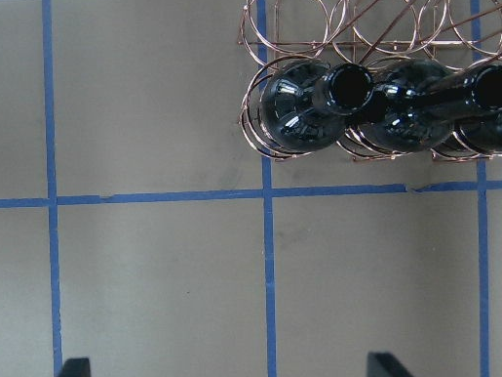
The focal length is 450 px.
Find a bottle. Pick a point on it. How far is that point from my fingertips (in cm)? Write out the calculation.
Where the fingertips would meet: pixel (225, 361), depth ~ 16.0 cm
Bottle: pixel (299, 101), depth ~ 32.8 cm
Ahead = object depth - fingertip depth = 32.8 - 16.0 = 16.8 cm
Right of the fingertips ~ 6.6 cm
Down from the fingertips ~ -12.8 cm
Distance = sqrt(ahead**2 + right**2 + down**2) = sqrt(16.8**2 + 6.6**2 + (-12.8)**2) = 22.1 cm
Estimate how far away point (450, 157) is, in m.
0.462
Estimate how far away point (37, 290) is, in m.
0.522
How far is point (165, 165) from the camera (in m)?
0.515
